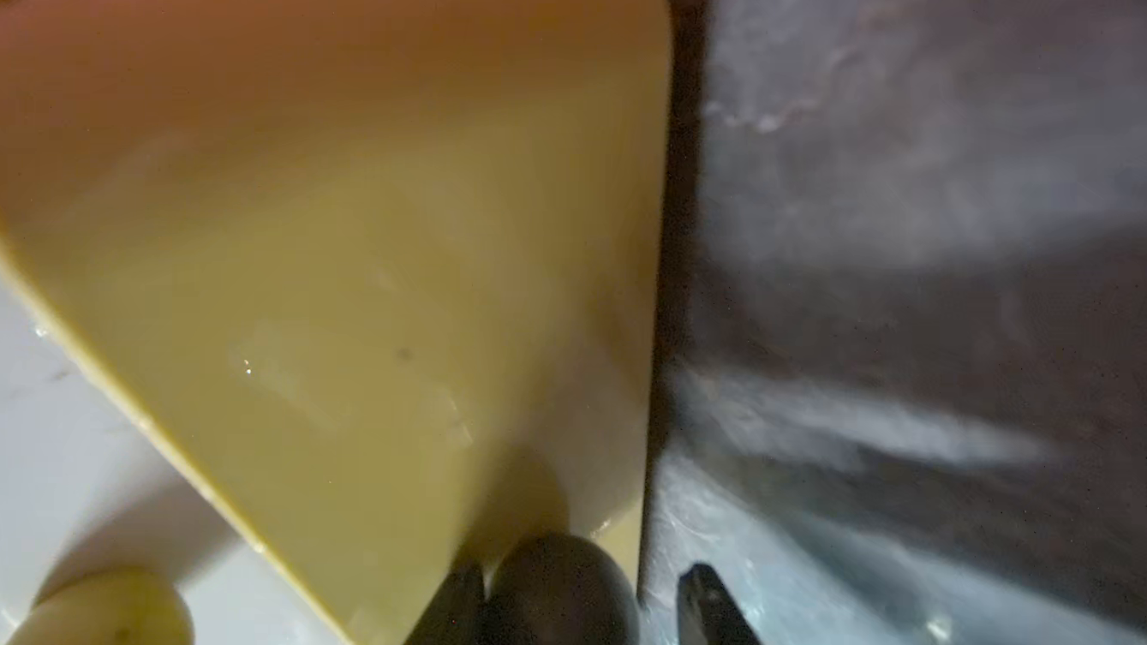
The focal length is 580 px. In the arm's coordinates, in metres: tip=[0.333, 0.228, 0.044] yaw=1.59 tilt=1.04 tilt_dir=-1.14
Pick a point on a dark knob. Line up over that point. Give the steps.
Dark knob: at (557, 636)
Spot straight below the gripper: (577, 602)
Gap right in the picture ~ 0.004 m
Gap up in the picture ~ 0.006 m, after correcting for the viewing angle (in raw pixels, the point is below the landing spot)
Picture right, in the arm's axes = (cos(yaw), sin(yaw)) = (cos(1.59), sin(1.59)) = (-0.019, 1.000)
Picture up, in the arm's axes = (-sin(yaw), cos(yaw)) = (-1.000, -0.019)
Move = gap right * picture right + gap up * picture up = 0.004 * (-0.019, 1.000) + 0.006 * (-1.000, -0.019) = (-0.006, 0.004) m
Goal = tip + move = (0.333, 0.228) + (-0.006, 0.004) = (0.327, 0.232) m
Distance to move = sqrt((-0.006)**2 + 0.004**2) = 0.007 m
Lined up to begin with (within 0.02 m)? 0.007 < 0.02, so yes
